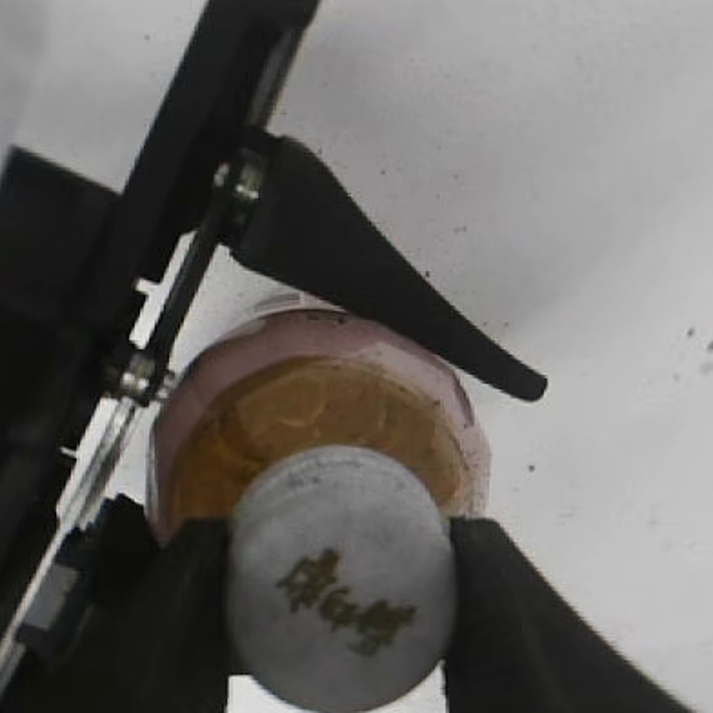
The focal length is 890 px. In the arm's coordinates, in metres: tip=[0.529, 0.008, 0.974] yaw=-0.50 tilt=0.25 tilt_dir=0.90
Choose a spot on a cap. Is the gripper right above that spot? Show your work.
Cap: at (342, 602)
Where the gripper would land: (343, 590)
Error right in the picture ≈ -0.001 m
Error up in the picture ≈ 0.004 m
Picture right, in the arm's axes = (cos(yaw), sin(yaw)) = (cos(-0.50), sin(-0.50)) = (0.878, -0.479)
Picture up, in the arm's axes = (-sin(yaw), cos(yaw)) = (0.479, 0.878)
Move = error right × picture right + error up × picture up = -0.001 × (0.878, -0.479) + 0.004 × (0.479, 0.878) = (0.001, 0.004) m
New position = tip + move = (0.529, 0.008) + (0.001, 0.004) = (0.530, 0.012) m
Distance to move = √(0.001² + 0.004²) = 0.004 m
Lined up (within 0.02 m)? 0.004 < 0.02, so yes
